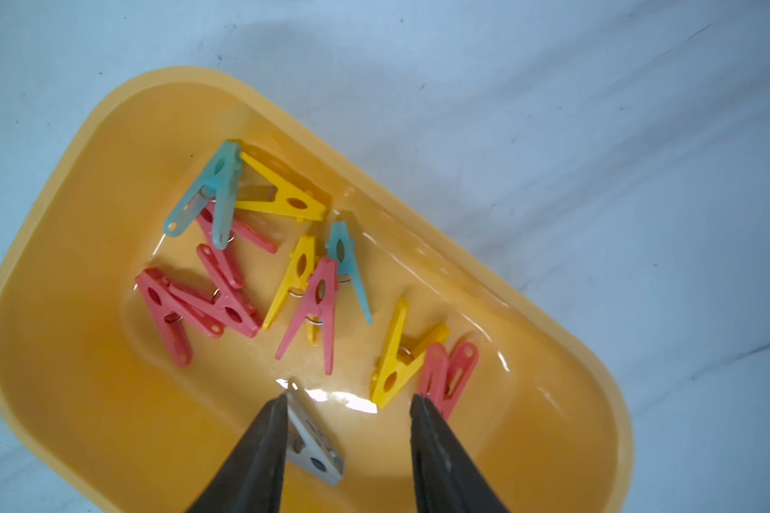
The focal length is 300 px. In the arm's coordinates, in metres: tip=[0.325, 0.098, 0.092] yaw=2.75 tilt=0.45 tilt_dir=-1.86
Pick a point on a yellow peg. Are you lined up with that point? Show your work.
Yellow peg: at (398, 366)
Going straight down, the gripper lands at: (360, 334)
Offset right in the picture ~ 0.021 m
Offset up in the picture ~ -0.012 m
Picture right, in the arm's axes = (cos(yaw), sin(yaw)) = (cos(2.75), sin(2.75)) = (-0.924, 0.382)
Picture up, in the arm's axes = (-sin(yaw), cos(yaw)) = (-0.382, -0.924)
Move = offset right * picture right + offset up * picture up = 0.021 * (-0.924, 0.382) + (-0.012) * (-0.382, -0.924) = (-0.015, 0.019) m
Goal = tip + move = (0.325, 0.098) + (-0.015, 0.019) = (0.310, 0.117) m
Length of the move = sqrt((-0.015)**2 + 0.019**2) = 0.024 m
Lined up (within 0.02 m)? 0.024 >= 0.02, so no
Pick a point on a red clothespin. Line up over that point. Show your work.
Red clothespin: at (446, 373)
Going straight down, the gripper lands at: (360, 334)
Offset right in the picture ~ 0.048 m
Offset up in the picture ~ -0.016 m
Picture right, in the arm's axes = (cos(yaw), sin(yaw)) = (cos(2.75), sin(2.75)) = (-0.924, 0.382)
Picture up, in the arm's axes = (-sin(yaw), cos(yaw)) = (-0.382, -0.924)
Move = offset right * picture right + offset up * picture up = 0.048 * (-0.924, 0.382) + (-0.016) * (-0.382, -0.924) = (-0.038, 0.033) m
Goal = tip + move = (0.325, 0.098) + (-0.038, 0.033) = (0.287, 0.131) m
Length of the move = sqrt((-0.038)**2 + 0.033**2) = 0.050 m
Lined up before the move (within 0.02 m)? 0.050 >= 0.02, so no
